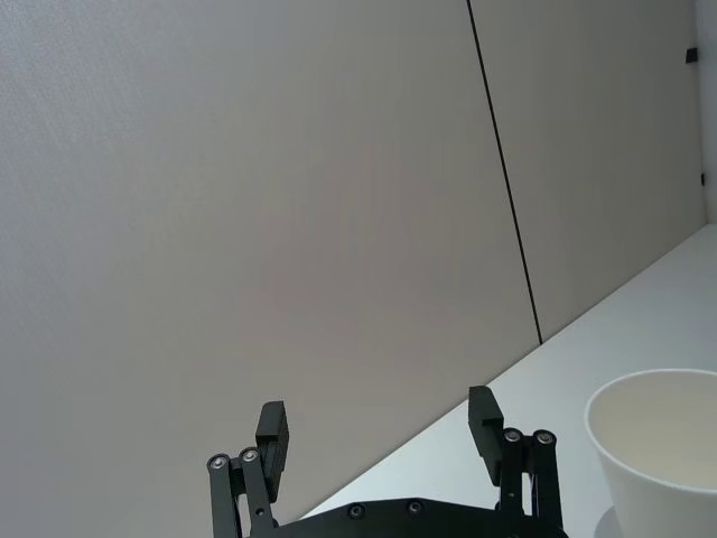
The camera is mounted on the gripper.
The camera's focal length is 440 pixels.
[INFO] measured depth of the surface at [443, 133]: 0.41 m
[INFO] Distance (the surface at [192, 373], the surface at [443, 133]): 0.29 m
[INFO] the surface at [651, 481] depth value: 0.19 m
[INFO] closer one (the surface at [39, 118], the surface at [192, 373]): the surface at [39, 118]
